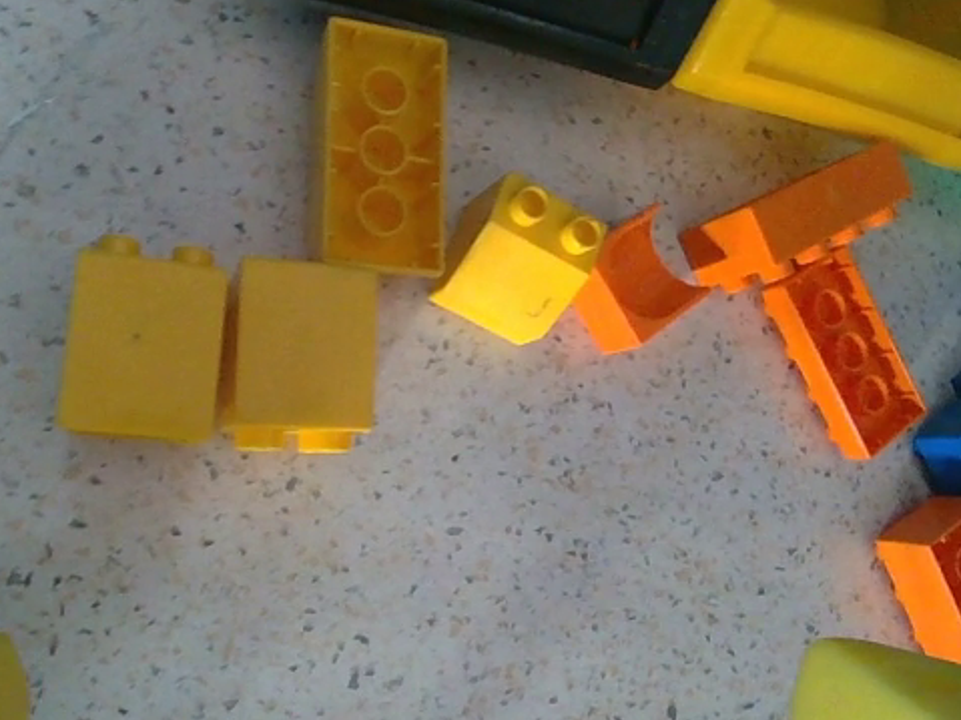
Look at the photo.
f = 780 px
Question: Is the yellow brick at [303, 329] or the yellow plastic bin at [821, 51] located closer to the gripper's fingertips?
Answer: the yellow brick

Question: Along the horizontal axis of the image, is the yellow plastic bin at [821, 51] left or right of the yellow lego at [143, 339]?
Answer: right

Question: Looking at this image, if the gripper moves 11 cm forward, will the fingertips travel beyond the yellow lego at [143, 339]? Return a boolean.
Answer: true

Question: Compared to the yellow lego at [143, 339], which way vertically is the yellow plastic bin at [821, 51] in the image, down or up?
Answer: up

